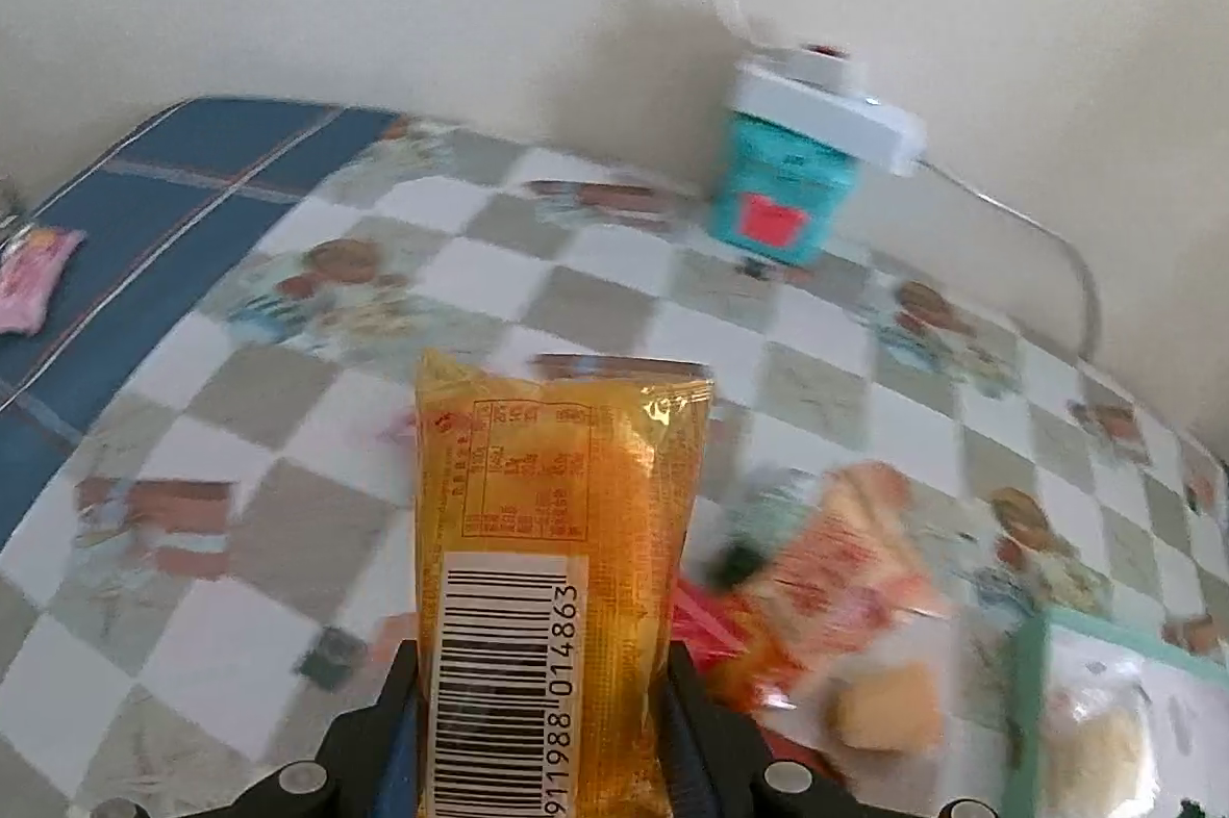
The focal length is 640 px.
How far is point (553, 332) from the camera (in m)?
0.333
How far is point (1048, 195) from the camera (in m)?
0.306
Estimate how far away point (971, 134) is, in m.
0.306
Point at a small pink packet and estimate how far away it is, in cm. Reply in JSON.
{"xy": [32, 265], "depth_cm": 30.8}
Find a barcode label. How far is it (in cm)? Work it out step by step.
Location: (513, 613)
Edges: (430, 693), (578, 701)
Size in pixels = √((578 - 430)² + (701 - 693)²) = 148 px
Actual size ≈ 2.4 cm
Depth = focal length × actual size / size in pixels = 640 × 2.4 / 148 = 10.4 cm
